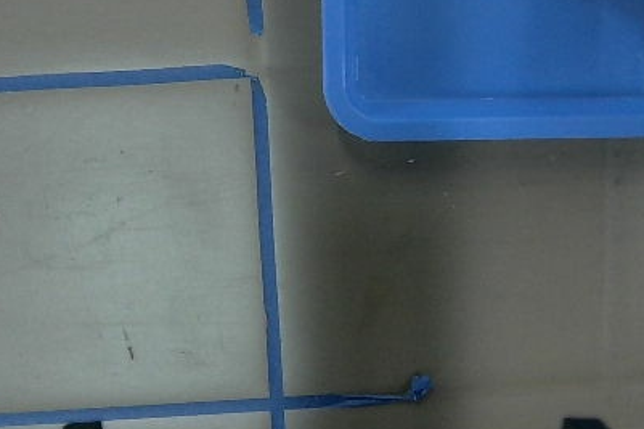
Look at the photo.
how much further does the gripper need to advance to be level with the blue tray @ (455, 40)
I need it in centimetres.
approx. 35.7 centimetres
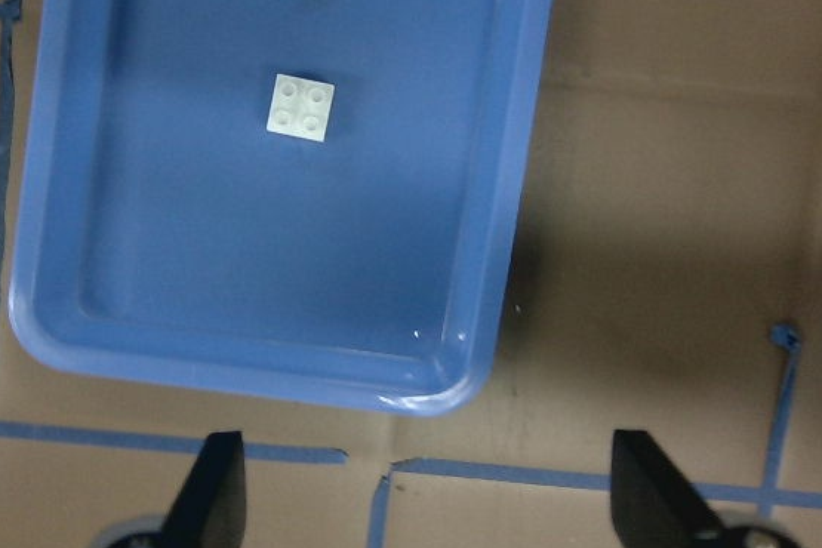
how much further does the gripper need to advance to be level with the blue tray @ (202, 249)
I need it in centimetres.
approx. 24.2 centimetres
